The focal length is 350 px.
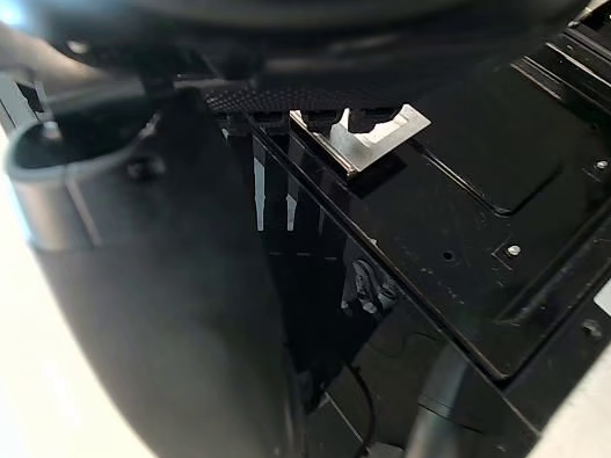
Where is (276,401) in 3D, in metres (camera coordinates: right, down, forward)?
(-0.006, 0.036, 0.075)

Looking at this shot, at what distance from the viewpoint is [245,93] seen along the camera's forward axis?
0.065m

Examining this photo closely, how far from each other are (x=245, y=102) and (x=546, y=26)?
0.054 m

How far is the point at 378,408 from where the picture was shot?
0.141m

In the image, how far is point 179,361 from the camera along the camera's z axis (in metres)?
0.061

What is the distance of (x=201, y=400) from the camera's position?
0.065 m

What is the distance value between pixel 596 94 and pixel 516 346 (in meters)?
0.172

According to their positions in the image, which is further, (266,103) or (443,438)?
(443,438)

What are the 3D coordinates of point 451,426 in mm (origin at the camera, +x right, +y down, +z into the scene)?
(54, 74, 135)

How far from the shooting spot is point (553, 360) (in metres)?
0.149

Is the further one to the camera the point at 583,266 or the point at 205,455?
the point at 583,266

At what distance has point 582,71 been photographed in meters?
0.222

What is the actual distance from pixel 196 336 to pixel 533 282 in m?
0.163

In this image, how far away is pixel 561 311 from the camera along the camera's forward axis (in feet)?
0.524

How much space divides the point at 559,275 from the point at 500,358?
5.4 cm

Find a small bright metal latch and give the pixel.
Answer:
[372, 137]

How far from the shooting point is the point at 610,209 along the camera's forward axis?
0.600 ft

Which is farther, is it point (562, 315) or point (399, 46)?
point (562, 315)
